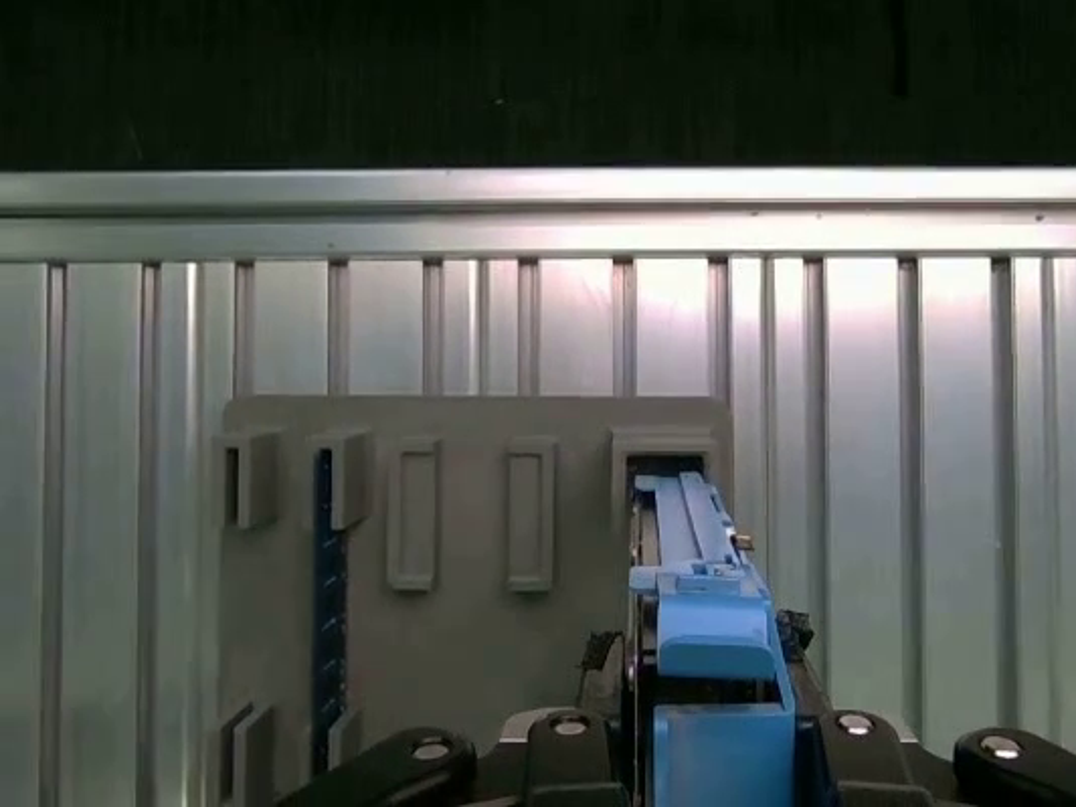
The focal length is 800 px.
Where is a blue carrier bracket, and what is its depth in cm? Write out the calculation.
Pixel: (719, 755)
Opposite edges: (657, 648), (778, 635)
Size in pixels = sqrt((778 - 657)**2 + (648 - 635)**2) = 122 px
Real size ~ 2.0 cm
Depth = focal length * real size / size in pixels = 800 * 2.0 / 122 = 13.1 cm
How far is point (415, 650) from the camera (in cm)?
31.8
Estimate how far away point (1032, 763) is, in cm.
10.0
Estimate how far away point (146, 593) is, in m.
0.33
